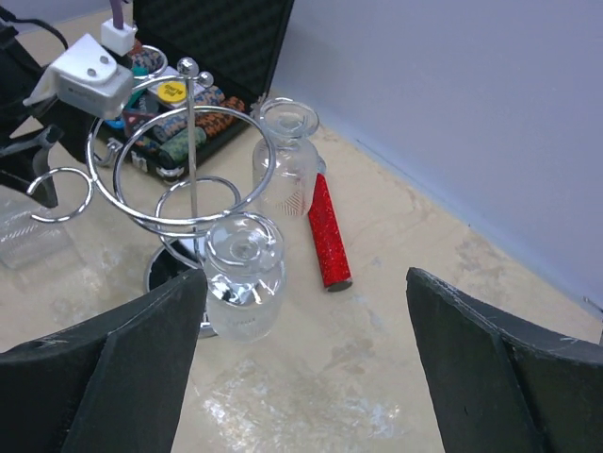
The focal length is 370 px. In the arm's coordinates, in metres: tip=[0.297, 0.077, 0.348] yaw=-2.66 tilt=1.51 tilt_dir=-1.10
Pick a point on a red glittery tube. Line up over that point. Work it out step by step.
Red glittery tube: pixel (326, 231)
Going straight down, the gripper lands at: (247, 420)
Error right in the image ≈ 0.086 m
Error up in the image ≈ 0.242 m
Image right, in the arm's axes = (cos(yaw), sin(yaw)) = (cos(-2.66), sin(-2.66)) = (-0.886, -0.463)
Image up, in the arm's axes = (-sin(yaw), cos(yaw)) = (0.463, -0.886)
Move = error right × image right + error up × image up = 0.086 × (-0.886, -0.463) + 0.242 × (0.463, -0.886) = (0.036, -0.254) m
Goal = tip + move = (0.297, 0.077) + (0.036, -0.254) = (0.333, -0.177) m
Distance to move = √(0.036² + (-0.254)²) = 0.257 m
Lined up before moving (within 0.02 m)? 0.257 ≥ 0.02, so no
